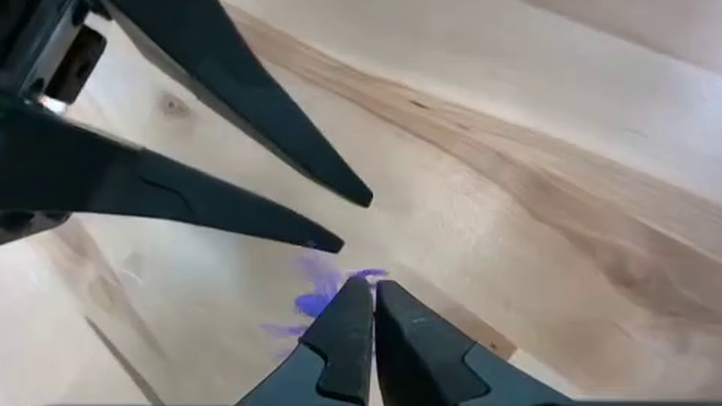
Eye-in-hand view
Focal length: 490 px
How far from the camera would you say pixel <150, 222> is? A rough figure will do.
18 cm
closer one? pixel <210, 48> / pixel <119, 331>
pixel <210, 48>
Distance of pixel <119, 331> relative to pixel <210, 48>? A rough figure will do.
12 cm
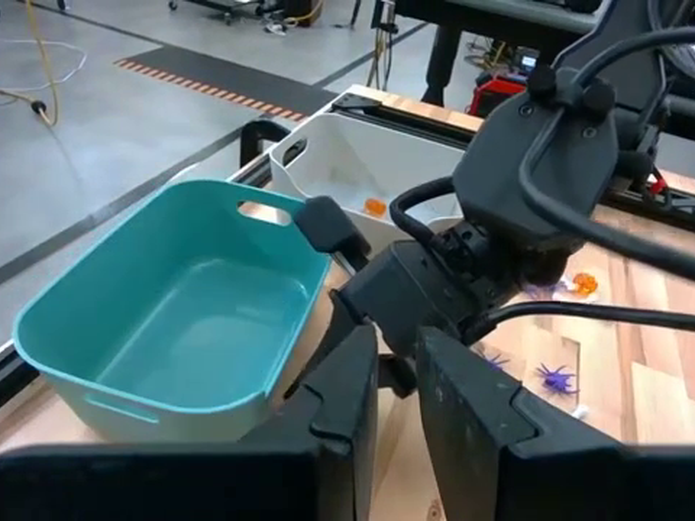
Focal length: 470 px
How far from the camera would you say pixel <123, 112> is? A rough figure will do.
251 cm
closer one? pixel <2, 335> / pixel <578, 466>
pixel <578, 466>
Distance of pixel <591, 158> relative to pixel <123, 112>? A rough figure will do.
276 cm
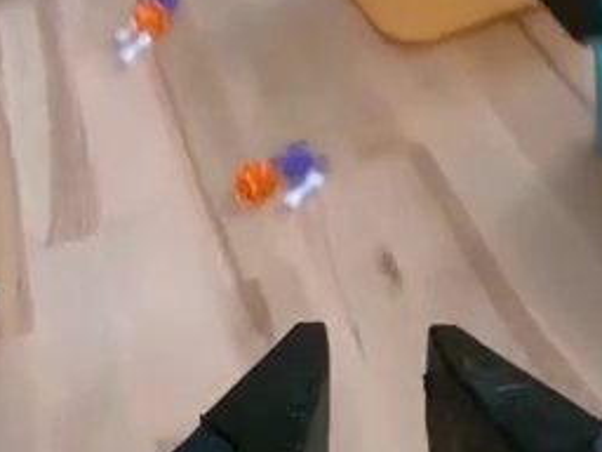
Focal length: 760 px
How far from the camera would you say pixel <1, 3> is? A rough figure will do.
56 cm
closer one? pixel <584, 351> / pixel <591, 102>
pixel <584, 351>
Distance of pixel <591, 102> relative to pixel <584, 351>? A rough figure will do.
15 cm
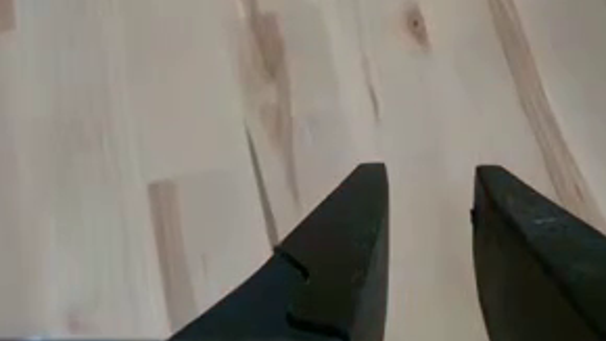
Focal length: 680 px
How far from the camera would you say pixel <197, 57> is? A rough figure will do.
30 cm
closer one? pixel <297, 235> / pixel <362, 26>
pixel <297, 235>
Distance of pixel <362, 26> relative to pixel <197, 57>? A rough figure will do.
7 cm
